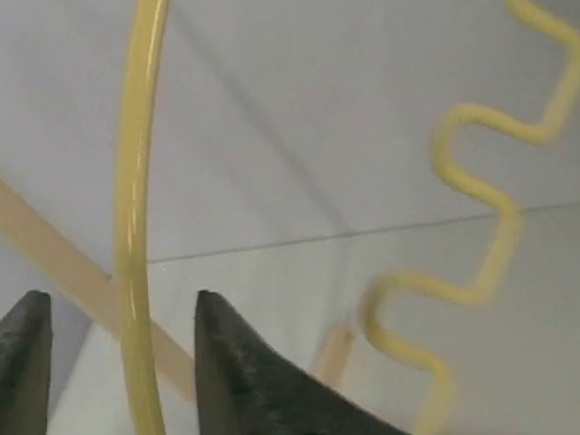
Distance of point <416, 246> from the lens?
The camera is 71.6 cm from point <416, 246>.
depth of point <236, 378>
Depth: 9.8 cm.
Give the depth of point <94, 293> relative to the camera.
Maybe 44.5 cm.
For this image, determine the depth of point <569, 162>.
62.8 cm.
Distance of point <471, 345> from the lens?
It's 62.2 cm away.
